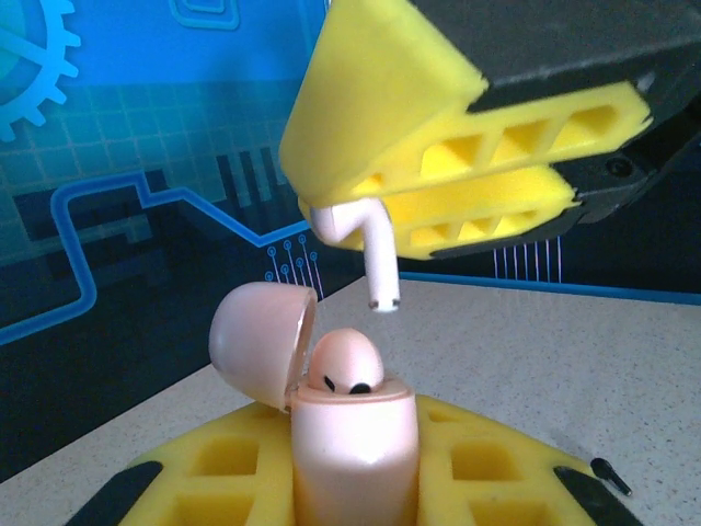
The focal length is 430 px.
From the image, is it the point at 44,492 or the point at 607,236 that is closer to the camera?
the point at 44,492

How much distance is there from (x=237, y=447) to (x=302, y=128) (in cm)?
5.6

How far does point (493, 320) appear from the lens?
611 millimetres

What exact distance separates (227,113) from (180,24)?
0.132 m

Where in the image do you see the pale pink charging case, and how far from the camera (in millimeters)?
(353, 438), 57 millimeters

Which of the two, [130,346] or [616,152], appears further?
[130,346]

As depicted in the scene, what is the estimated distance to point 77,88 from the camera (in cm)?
50.4

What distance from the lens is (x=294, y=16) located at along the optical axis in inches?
29.49

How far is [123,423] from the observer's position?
525 millimetres

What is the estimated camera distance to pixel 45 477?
0.452 metres

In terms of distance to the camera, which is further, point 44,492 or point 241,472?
point 44,492

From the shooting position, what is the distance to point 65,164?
498 mm

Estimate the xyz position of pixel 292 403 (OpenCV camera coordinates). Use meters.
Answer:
(-0.009, 0.021, 0.063)

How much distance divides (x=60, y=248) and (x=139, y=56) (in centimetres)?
26.9

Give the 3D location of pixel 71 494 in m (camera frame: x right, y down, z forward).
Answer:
(-0.277, 0.231, 0.419)

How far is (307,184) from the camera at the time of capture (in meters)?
0.080

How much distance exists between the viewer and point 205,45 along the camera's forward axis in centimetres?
62.7
